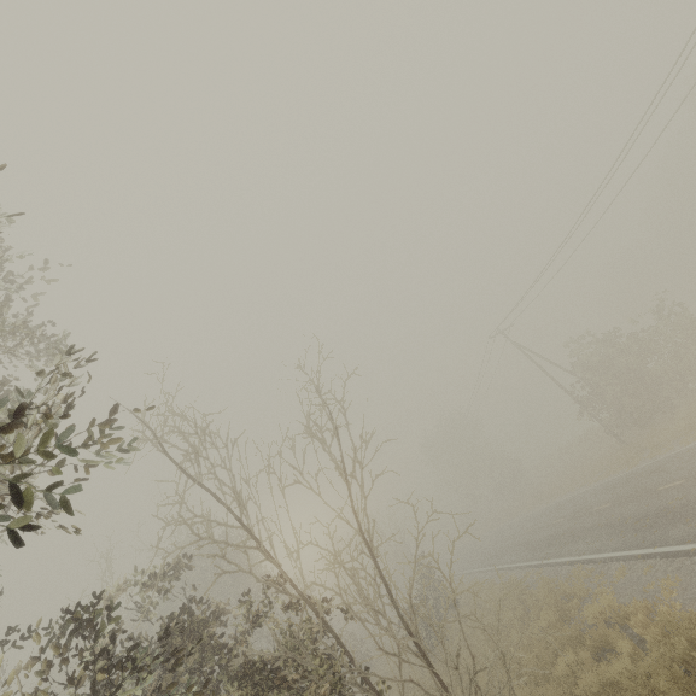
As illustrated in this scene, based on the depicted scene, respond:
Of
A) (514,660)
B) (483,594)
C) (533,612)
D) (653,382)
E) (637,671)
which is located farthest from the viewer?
(653,382)

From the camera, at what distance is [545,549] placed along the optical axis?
67.3 ft

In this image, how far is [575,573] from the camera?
49.4ft

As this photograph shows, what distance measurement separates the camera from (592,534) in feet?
55.3

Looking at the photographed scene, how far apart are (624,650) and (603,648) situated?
5.33 ft

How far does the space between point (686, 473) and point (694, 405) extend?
10.5 m

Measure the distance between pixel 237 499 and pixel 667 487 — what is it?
52.1 ft

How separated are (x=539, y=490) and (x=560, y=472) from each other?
9.78ft

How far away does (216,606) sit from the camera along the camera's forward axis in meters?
9.12

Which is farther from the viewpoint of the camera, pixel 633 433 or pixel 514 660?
pixel 633 433

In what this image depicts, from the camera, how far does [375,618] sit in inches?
341

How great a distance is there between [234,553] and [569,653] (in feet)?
68.8

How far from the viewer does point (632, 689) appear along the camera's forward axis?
7435mm

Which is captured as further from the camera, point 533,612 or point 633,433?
point 633,433

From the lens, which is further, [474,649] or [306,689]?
[474,649]

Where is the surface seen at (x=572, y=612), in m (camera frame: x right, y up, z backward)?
(7.04, -8.34, -12.51)

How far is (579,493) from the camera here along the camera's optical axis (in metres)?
26.0

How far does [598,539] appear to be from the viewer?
625 inches

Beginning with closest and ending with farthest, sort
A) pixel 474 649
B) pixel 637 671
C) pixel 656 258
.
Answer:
pixel 637 671, pixel 474 649, pixel 656 258

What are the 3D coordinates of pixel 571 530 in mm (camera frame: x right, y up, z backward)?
(11086, -9111, -19785)
